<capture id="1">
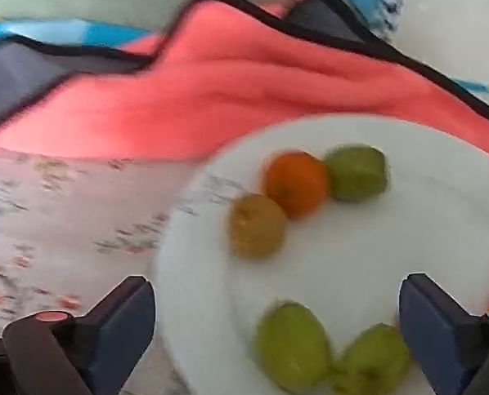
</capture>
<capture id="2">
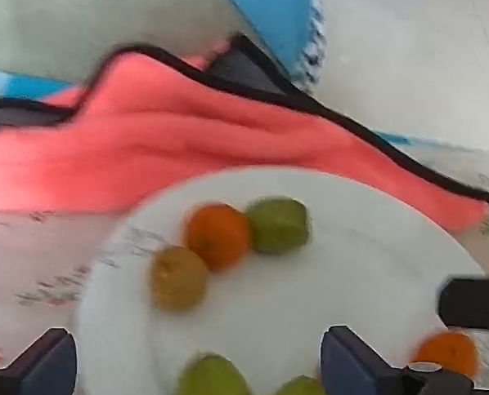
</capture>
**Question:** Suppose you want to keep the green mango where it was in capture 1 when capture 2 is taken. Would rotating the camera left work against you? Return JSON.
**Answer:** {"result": "no"}

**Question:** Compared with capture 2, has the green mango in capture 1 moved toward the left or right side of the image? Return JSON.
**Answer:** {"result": "right"}

